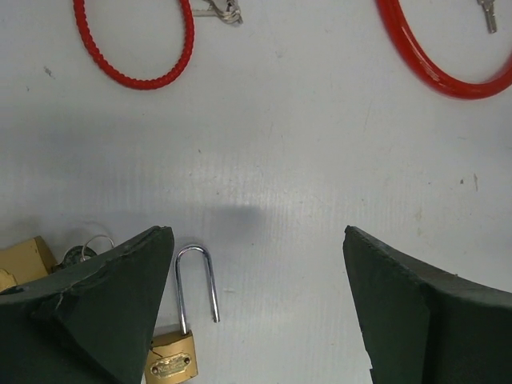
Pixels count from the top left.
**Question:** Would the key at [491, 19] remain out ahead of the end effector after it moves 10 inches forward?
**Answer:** No.

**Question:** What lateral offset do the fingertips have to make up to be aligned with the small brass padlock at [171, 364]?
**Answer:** Roughly 1.9 inches to the left for the small brass padlock at [171, 364].

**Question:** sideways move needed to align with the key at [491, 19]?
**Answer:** My estimate is 7.7 inches to the right.

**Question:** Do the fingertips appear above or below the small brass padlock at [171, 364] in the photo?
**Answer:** The fingertips appear above the small brass padlock at [171, 364] in the photo.

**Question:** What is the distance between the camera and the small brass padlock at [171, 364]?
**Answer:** Close to 7.1 inches.

